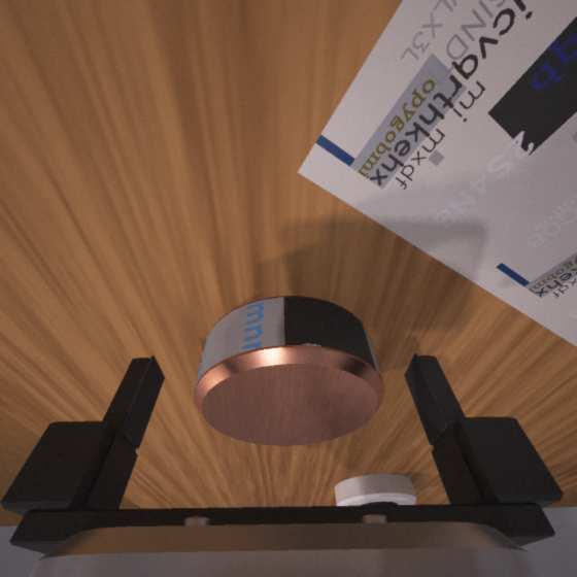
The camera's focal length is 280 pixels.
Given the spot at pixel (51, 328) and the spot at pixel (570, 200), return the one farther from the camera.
My answer is the spot at pixel (51, 328).

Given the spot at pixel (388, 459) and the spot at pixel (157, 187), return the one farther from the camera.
My answer is the spot at pixel (388, 459).

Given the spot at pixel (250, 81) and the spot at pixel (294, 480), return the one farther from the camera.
My answer is the spot at pixel (294, 480).

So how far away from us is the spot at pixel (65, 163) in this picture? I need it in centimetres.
Roughly 8.6 centimetres from the viewpoint.

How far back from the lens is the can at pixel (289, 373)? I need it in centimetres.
The can at pixel (289, 373) sits about 10.3 centimetres away.

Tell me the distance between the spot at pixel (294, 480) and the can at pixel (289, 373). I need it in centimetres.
Roughly 27.6 centimetres.

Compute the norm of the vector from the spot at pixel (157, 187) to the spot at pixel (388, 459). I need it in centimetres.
Approximately 30.4 centimetres.

